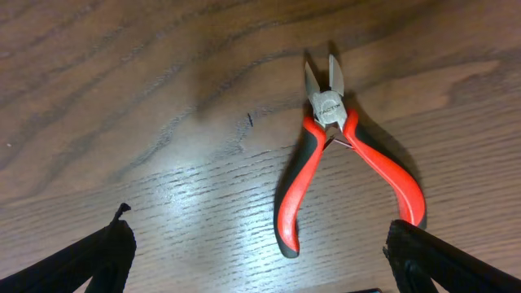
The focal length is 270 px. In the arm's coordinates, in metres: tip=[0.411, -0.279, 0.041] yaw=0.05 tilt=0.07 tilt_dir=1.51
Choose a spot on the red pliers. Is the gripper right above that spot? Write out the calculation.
Red pliers: pixel (331, 114)
Where the gripper would land: (257, 176)
Error right in the picture ~ 0.033 m
Error up in the picture ~ 0.037 m
Picture right, in the arm's axes = (cos(yaw), sin(yaw)) = (cos(0.05), sin(0.05)) = (0.999, 0.050)
Picture up, in the arm's axes = (-sin(yaw), cos(yaw)) = (-0.050, 0.999)
Move = error right * picture right + error up * picture up = 0.033 * (0.999, 0.050) + 0.037 * (-0.050, 0.999) = (0.031, 0.039) m
Target = tip + move = (0.411, -0.279) + (0.031, 0.039) = (0.442, -0.240) m
Distance to move = sqrt(0.031**2 + 0.039**2) = 0.050 m
Lined up (within 0.02 m)? 0.050 >= 0.02, so no
